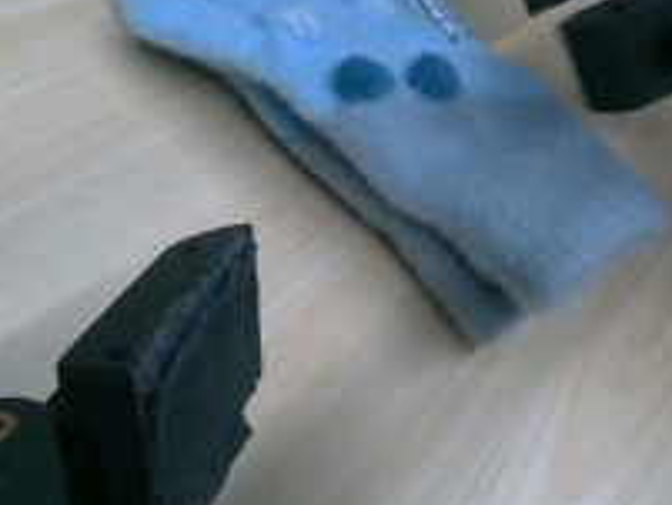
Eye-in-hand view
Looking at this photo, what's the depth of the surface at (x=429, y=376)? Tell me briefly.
Maybe 15.5 centimeters.
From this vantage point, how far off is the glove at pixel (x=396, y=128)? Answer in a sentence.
It's 15.4 centimeters away.
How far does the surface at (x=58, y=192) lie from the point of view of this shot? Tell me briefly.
Approximately 14.6 centimeters.
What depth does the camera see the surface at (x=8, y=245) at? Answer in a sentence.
The depth is 13.7 centimeters.
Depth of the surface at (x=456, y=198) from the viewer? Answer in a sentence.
I'd estimate 15.0 centimeters.
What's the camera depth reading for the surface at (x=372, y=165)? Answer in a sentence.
The camera is 15.2 centimeters from the surface at (x=372, y=165).
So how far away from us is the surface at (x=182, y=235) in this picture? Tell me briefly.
Around 15.1 centimeters.
